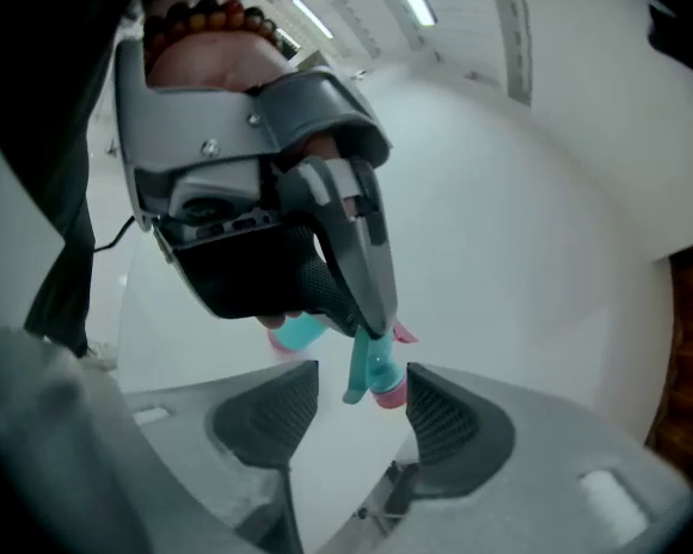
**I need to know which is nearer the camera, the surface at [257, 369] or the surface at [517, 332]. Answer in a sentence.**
Pretty sure it's the surface at [257, 369].

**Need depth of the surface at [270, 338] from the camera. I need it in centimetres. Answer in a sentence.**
That's 29.0 centimetres.

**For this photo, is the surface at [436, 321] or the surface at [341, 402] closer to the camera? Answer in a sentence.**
I'd say the surface at [341, 402].

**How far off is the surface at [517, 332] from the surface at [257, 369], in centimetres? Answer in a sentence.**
They're about 124.7 centimetres apart.

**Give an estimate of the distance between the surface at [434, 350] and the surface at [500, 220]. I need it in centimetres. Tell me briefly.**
About 96.0 centimetres.

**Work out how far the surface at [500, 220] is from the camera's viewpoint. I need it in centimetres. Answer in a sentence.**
I'd say 91.0 centimetres.

